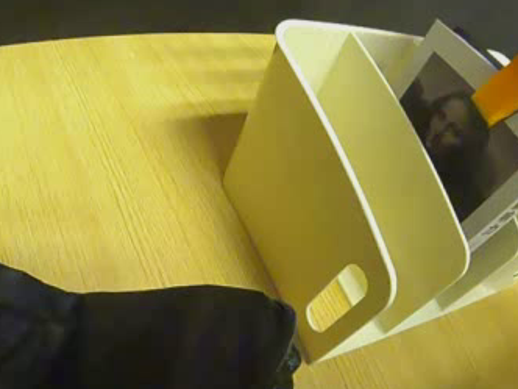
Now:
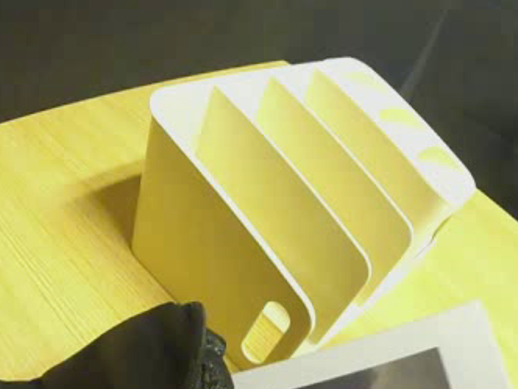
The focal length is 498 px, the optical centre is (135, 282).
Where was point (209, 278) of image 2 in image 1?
[295, 219]
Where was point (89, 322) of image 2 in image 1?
[156, 240]
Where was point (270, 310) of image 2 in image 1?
[348, 275]
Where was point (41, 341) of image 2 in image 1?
[99, 244]
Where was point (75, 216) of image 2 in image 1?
[174, 135]
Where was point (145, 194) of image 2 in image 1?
[251, 121]
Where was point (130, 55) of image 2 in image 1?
out of view
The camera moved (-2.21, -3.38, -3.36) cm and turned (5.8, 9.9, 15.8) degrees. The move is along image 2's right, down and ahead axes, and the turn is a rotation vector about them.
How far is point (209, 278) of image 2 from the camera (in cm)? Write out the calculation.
Match in image 1: (295, 219)
Lens distortion: too large to triangulate
Depth by eye ≈ 43.6 cm
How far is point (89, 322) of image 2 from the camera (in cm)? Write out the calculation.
Match in image 1: (156, 240)
Lens distortion: too large to triangulate
Depth by eye ≈ 47.8 cm
